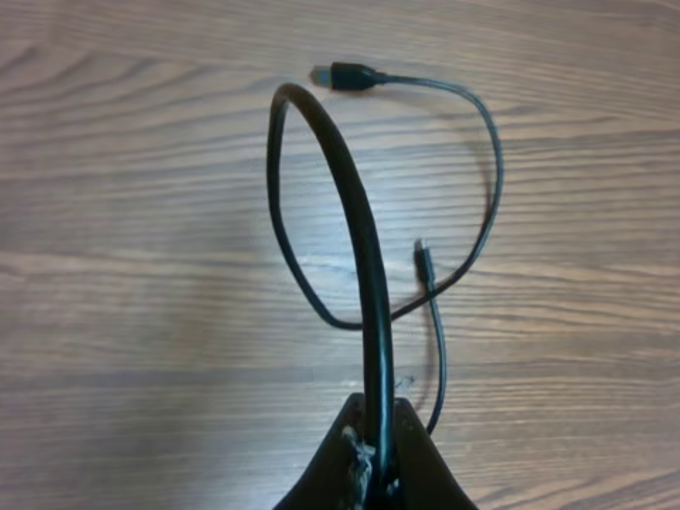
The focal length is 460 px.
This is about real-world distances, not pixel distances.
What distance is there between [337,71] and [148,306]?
0.194 meters

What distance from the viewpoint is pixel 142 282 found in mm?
291

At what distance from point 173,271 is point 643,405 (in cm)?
36.3

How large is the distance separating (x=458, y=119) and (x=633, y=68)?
0.542ft

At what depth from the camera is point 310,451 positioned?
0.991 feet

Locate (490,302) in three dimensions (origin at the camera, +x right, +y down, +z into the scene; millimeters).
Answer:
(110, 34, 325)

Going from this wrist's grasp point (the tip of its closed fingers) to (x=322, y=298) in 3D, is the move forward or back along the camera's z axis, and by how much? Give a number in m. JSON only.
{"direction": "forward", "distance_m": 0.212}

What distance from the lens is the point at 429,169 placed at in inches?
12.68

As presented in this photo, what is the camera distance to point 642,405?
0.341 metres

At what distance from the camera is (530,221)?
13.08 inches

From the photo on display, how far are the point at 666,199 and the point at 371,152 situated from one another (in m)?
0.250

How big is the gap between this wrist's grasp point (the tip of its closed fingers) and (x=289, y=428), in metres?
0.224

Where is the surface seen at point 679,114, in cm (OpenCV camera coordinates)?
(28.4, -11.9, 35.7)

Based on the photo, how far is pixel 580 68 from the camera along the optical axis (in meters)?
0.344

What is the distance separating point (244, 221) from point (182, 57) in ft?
0.363

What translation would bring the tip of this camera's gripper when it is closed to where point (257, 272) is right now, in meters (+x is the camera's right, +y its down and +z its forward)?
(-0.061, -0.023, 0.207)

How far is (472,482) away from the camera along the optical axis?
31.8cm

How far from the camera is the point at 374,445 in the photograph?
0.238 feet

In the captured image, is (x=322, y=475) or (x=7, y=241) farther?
(x=7, y=241)

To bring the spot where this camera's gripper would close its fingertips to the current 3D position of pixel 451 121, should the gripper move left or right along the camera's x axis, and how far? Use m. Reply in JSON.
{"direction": "right", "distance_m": 0.072}

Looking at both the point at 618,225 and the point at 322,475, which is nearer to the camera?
the point at 322,475

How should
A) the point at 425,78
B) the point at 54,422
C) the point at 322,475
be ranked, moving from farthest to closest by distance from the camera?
the point at 425,78 → the point at 54,422 → the point at 322,475

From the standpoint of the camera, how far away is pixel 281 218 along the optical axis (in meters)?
0.300

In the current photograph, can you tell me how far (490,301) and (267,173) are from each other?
0.589 ft

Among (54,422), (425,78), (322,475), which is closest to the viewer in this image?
(322,475)

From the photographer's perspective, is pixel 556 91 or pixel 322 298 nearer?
pixel 322 298

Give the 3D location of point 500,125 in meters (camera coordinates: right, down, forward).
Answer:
(0.120, -0.096, 0.332)
